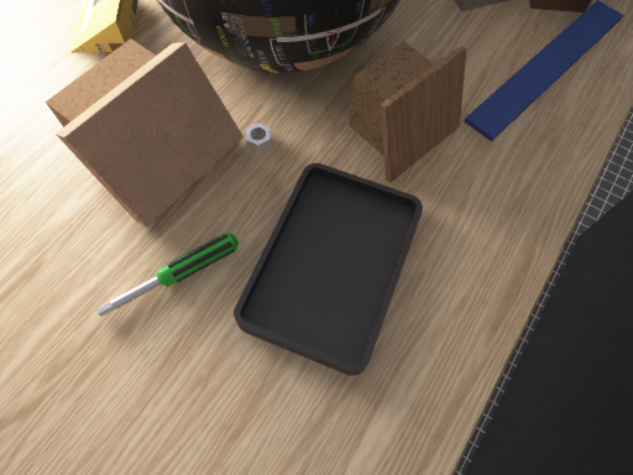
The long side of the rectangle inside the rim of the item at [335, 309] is 12.8 centimetres.
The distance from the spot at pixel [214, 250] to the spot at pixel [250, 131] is 10.7 centimetres.
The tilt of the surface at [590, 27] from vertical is 90 degrees.
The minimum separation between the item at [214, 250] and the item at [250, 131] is 7.8 centimetres.
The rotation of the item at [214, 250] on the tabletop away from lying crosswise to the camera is 32 degrees.
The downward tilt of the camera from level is 64 degrees.
